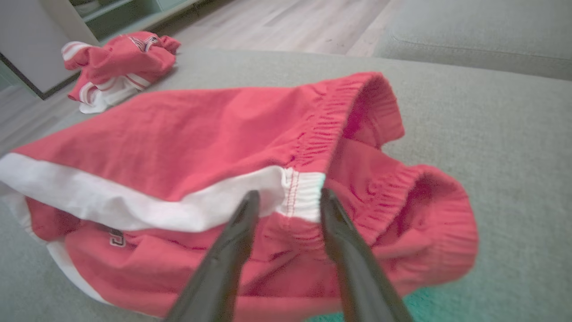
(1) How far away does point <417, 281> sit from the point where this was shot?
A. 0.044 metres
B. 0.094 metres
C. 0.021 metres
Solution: B.
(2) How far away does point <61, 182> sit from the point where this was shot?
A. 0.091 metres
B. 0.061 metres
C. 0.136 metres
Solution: C.
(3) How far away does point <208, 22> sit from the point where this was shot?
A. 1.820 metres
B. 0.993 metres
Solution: A.
